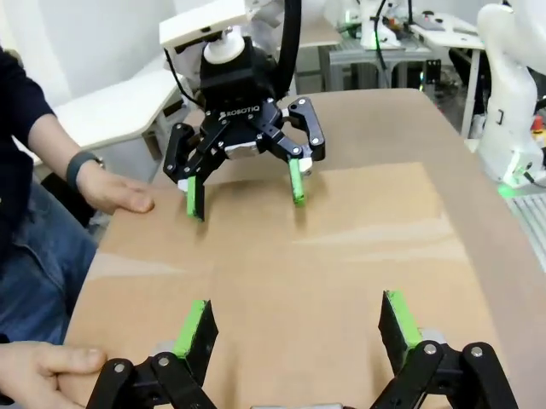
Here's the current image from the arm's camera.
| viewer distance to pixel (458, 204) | 38.6 cm |
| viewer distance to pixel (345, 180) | 30.7 cm |
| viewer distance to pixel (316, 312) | 21.0 cm |
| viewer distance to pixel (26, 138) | 35.5 cm |
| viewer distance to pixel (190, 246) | 27.3 cm |
